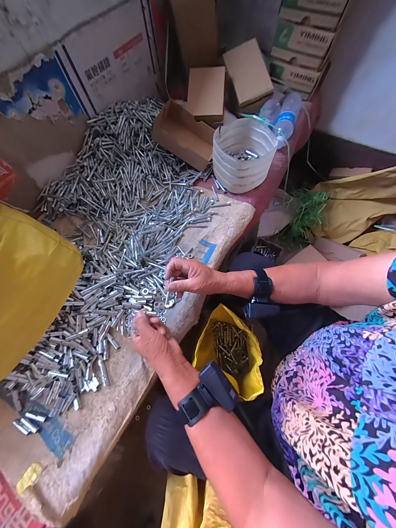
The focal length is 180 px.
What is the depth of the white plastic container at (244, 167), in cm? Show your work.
Opposite edges: (245, 117), (244, 192)
Real span ≈ 22.1 cm
Span in the image = √((245 − 244)² + (192 − 117)²) = 75 px
Depth = focal length × real span ÷ span in the image = 180 × 22.1 ÷ 75 = 53.0 cm
